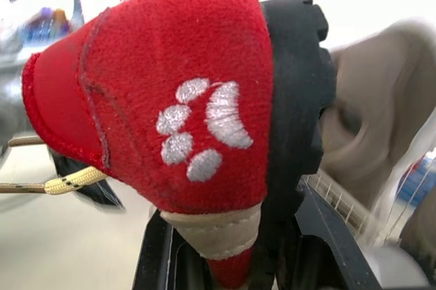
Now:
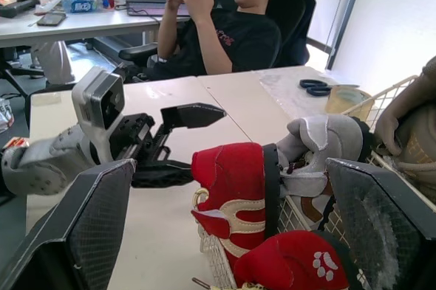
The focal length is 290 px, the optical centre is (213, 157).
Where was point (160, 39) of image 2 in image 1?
hidden
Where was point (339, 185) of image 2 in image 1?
on the gripper
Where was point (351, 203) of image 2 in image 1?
on the gripper
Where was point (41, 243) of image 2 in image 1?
on the gripper
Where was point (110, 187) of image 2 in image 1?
on the gripper
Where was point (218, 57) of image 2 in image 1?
hidden
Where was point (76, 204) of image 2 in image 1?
on the gripper
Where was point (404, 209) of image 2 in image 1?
on the gripper
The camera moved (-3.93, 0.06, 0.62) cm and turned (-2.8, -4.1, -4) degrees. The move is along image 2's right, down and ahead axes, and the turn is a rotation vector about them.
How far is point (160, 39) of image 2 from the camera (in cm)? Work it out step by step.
Same point in image 1: hidden, so can't triangulate
Depth by eye ≈ 121.3 cm
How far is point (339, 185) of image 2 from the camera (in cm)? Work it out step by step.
Same point in image 1: it moves with the camera, so can't triangulate
Depth by eye ≈ 9.7 cm
